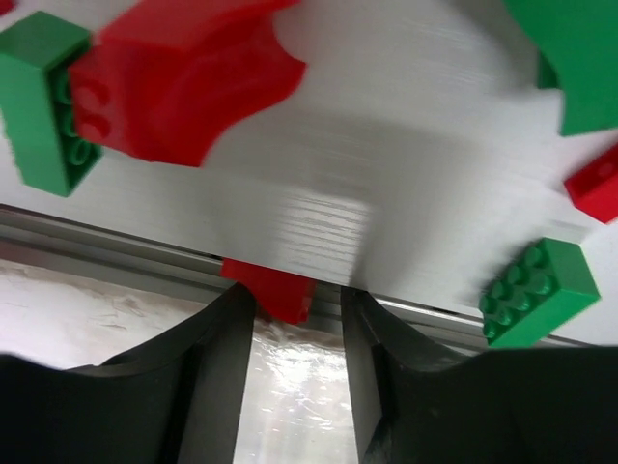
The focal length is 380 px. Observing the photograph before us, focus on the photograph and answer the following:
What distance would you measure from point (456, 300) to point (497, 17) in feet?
0.268

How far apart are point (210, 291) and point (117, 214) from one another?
4.9cm

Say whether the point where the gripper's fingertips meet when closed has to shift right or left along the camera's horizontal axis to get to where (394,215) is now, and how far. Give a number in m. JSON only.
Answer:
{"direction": "right", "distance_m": 0.026}

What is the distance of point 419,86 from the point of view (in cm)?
7.0

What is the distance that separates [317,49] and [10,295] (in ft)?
0.533

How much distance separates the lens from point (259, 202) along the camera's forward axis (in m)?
0.098

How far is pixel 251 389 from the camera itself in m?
0.196

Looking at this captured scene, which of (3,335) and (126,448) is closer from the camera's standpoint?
(126,448)

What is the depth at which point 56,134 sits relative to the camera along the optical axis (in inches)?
2.82

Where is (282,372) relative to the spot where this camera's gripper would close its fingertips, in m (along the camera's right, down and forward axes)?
(-0.008, 0.043, 0.024)

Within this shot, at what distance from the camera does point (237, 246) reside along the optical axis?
114 mm

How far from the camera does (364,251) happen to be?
10.7 centimetres

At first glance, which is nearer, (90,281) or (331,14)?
(331,14)

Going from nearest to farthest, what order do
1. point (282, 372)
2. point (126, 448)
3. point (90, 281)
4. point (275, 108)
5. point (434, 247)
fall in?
point (126, 448)
point (275, 108)
point (434, 247)
point (90, 281)
point (282, 372)

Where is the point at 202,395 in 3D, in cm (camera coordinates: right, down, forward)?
(-2.1, 3.2, 7.5)

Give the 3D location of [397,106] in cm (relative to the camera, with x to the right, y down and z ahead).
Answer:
(1.7, -2.5, 7.3)

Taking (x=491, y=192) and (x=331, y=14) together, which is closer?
(x=331, y=14)

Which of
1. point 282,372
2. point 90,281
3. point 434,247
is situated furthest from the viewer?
point 282,372

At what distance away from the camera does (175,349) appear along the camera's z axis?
0.259ft

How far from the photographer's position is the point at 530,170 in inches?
3.12

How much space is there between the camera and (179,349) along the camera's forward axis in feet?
0.259

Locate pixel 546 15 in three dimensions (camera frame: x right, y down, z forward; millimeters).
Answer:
(28, -26, 45)

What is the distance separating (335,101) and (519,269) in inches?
2.55

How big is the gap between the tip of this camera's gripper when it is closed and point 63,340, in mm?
125

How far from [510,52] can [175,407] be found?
0.265ft

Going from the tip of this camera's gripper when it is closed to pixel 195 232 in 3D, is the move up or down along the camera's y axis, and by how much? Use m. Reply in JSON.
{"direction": "up", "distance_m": 0.020}
